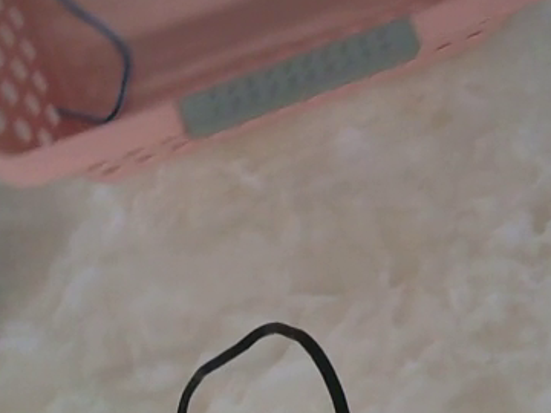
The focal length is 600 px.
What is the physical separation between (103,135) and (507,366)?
190 millimetres

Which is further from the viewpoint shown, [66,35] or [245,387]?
[66,35]

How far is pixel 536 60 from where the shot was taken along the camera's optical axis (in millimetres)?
270

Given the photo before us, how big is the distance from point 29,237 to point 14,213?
0.043 feet

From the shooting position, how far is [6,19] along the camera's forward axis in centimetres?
25.8

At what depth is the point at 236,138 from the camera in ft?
0.909

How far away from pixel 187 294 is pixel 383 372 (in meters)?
0.093

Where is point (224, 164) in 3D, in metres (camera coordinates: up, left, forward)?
(0.019, 0.022, 0.276)

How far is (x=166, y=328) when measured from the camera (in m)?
0.269

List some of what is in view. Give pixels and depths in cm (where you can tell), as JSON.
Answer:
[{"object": "pink basket", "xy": [296, 71], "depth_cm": 19.3}, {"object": "black cable", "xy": [259, 332]}]

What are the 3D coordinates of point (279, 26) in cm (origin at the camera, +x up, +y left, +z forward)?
(8.1, -0.2, 27.9)

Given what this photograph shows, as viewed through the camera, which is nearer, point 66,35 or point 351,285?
point 351,285

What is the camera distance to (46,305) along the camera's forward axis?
275mm

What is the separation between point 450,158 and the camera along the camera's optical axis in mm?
268

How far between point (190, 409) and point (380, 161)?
0.452 feet

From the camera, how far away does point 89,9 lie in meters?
0.286

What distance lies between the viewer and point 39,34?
0.928 feet
